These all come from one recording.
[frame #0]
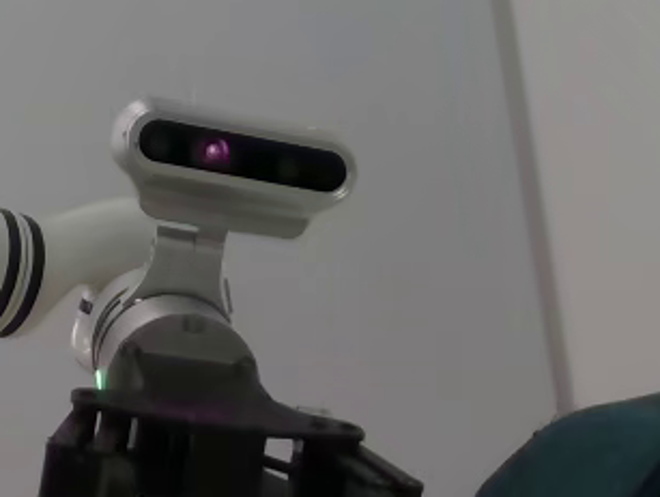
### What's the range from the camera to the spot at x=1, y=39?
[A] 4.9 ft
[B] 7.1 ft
A

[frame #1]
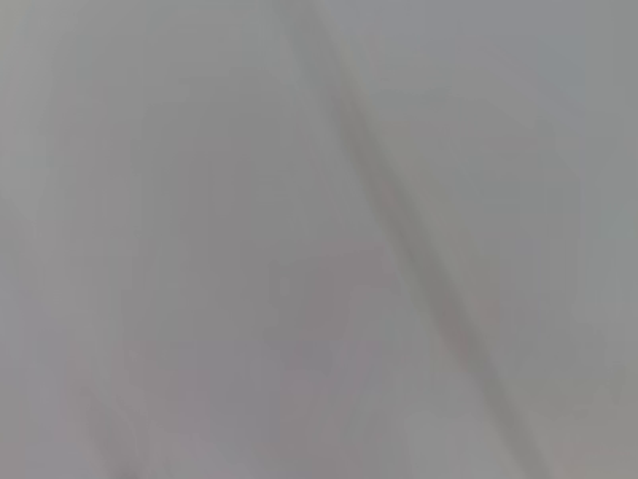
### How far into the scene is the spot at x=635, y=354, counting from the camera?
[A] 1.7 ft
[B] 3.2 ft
A

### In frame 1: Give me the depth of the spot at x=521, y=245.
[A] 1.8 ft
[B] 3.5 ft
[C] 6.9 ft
A

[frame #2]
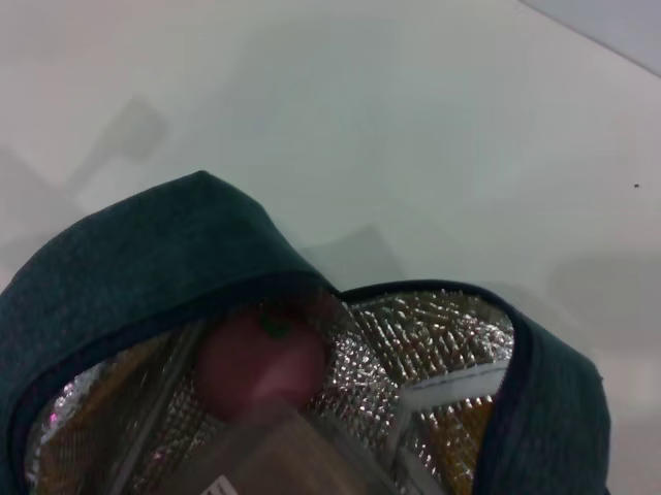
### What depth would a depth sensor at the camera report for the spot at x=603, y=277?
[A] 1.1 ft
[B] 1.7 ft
A

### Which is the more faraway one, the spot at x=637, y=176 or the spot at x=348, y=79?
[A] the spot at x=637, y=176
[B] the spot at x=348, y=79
B

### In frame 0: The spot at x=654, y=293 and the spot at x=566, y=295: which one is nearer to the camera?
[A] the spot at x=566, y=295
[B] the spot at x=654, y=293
B

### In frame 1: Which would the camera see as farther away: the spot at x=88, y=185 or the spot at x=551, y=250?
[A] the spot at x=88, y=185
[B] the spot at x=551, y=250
A

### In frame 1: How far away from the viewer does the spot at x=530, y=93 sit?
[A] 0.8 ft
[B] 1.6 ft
B

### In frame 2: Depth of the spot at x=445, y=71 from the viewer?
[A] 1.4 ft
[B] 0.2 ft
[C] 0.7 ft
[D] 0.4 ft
A

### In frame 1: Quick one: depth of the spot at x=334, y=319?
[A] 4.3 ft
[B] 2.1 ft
B

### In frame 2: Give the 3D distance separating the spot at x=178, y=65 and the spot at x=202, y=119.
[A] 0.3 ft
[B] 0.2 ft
B

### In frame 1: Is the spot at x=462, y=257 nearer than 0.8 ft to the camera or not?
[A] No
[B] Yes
A

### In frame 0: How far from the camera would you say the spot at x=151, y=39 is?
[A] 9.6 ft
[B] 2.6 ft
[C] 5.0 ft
C

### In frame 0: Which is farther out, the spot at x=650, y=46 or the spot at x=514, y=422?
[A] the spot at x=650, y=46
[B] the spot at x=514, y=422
B

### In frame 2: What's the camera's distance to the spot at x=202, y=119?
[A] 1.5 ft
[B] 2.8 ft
A

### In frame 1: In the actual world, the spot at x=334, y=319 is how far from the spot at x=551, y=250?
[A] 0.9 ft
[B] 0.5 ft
B

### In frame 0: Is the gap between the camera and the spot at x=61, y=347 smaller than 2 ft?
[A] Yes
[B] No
B

